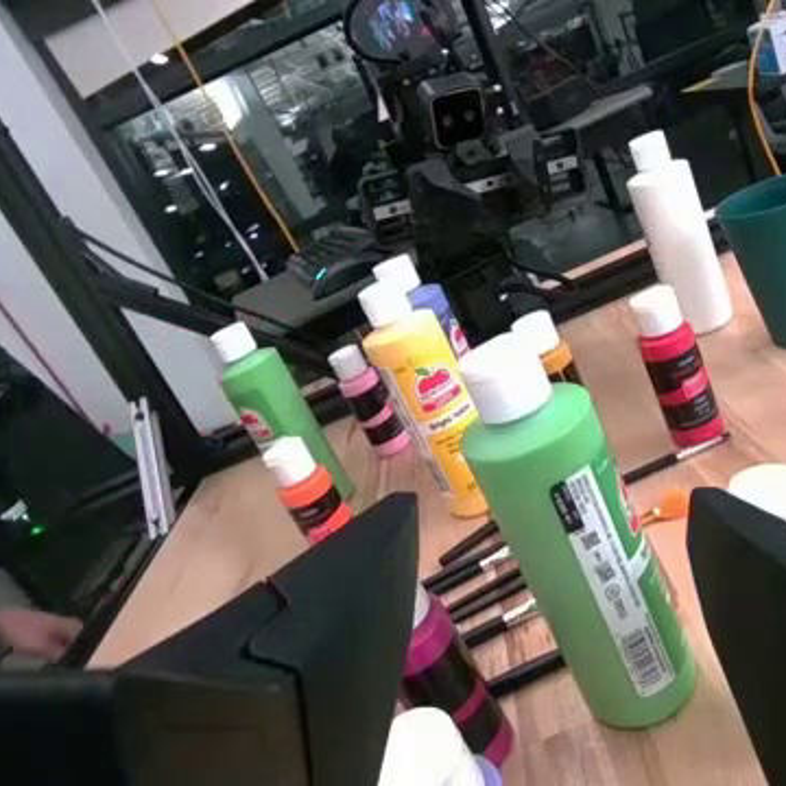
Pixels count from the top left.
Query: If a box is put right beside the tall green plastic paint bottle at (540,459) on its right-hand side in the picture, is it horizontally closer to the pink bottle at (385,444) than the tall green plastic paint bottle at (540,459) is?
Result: no
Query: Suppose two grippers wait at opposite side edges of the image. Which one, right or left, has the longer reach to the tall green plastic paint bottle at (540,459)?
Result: left
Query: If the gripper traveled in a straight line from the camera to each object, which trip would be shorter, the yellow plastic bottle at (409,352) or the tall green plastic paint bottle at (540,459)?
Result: the tall green plastic paint bottle
